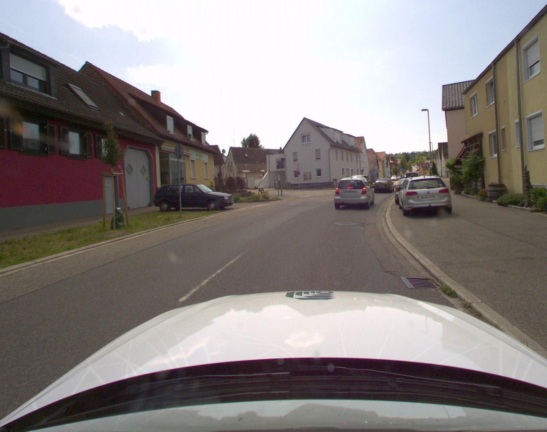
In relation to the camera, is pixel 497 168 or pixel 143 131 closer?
pixel 497 168

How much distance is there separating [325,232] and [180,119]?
2230 centimetres

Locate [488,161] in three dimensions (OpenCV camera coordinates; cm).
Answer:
(1193, -295, 1472)

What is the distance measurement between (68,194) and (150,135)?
282 inches

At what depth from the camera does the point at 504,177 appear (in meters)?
12.9

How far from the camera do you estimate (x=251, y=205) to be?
1829cm

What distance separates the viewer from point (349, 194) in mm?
14007

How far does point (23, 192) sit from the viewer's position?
37.9 ft

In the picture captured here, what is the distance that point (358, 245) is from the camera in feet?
22.1

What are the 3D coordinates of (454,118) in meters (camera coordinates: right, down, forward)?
(15.38, -8.12, 22.41)

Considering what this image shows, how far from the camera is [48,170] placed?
491 inches

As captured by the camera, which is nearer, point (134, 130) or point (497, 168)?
point (497, 168)

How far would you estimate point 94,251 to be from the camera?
711cm

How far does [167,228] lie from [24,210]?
5678mm

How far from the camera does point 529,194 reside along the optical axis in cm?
924

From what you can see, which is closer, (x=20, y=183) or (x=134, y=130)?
(x=20, y=183)

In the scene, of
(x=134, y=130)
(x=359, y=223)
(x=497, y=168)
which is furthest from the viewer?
(x=134, y=130)

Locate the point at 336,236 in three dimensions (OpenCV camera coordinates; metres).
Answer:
(1.74, 0.52, 7.84)

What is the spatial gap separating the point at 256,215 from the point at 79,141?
891cm

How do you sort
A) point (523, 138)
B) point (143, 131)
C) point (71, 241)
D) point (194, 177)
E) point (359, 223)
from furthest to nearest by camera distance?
point (194, 177) → point (143, 131) → point (523, 138) → point (359, 223) → point (71, 241)

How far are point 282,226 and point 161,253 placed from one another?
162 inches

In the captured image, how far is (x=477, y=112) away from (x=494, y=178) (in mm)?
4818

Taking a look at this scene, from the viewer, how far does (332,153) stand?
4379 cm
